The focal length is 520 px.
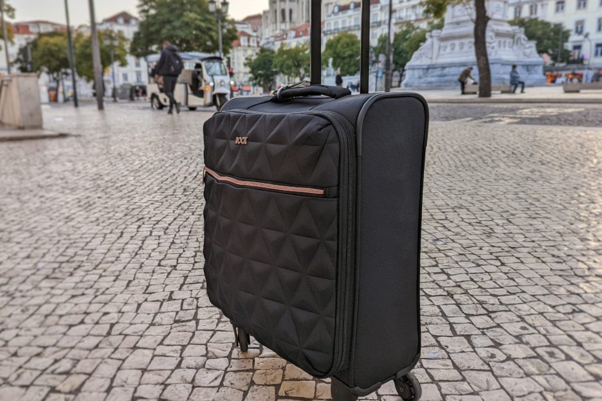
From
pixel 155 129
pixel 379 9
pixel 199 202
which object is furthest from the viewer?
pixel 379 9

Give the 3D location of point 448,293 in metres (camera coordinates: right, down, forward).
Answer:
(0.86, 0.54, 3.03)

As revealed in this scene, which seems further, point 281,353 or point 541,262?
point 541,262

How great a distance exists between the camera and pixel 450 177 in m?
6.48

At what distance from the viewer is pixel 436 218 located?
15.4 feet

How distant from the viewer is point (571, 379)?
7.04ft

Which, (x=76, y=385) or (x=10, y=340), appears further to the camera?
(x=10, y=340)

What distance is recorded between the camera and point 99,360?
2.38 m

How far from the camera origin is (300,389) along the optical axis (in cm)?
212

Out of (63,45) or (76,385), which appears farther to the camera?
(63,45)

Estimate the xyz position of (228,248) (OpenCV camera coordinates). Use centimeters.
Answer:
(-29, 19, 207)

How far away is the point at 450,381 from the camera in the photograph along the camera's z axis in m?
2.14

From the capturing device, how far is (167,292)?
3.12m

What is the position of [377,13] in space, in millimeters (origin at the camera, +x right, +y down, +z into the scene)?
(11521, -28287, 79188)

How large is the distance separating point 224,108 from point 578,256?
2.75 m

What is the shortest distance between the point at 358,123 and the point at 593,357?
1.62 m

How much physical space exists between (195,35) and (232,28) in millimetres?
3289

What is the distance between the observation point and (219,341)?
8.25ft

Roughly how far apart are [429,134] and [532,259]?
7.35 m

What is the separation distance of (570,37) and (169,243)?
88852mm

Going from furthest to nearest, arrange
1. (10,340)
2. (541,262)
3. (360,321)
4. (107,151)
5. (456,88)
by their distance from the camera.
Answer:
(456,88) > (107,151) > (541,262) > (10,340) > (360,321)

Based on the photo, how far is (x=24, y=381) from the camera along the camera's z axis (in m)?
2.24

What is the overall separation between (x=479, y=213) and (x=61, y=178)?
17.3 feet
